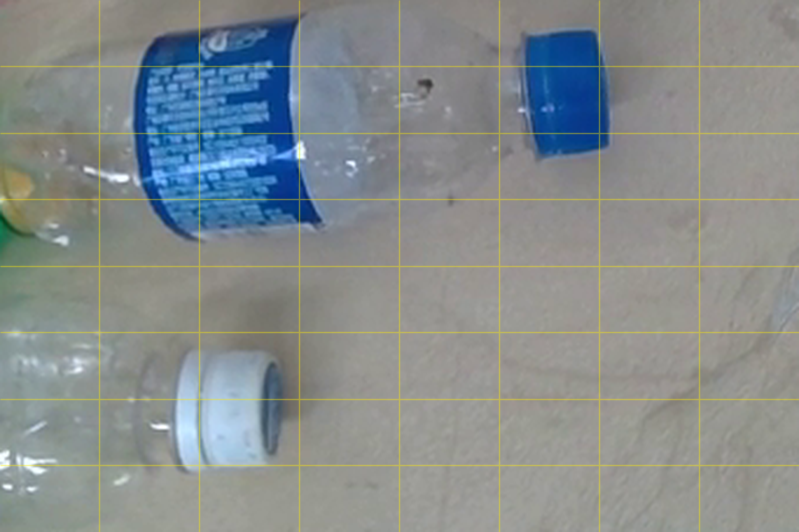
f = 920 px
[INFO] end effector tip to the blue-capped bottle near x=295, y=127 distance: 13.0 cm.
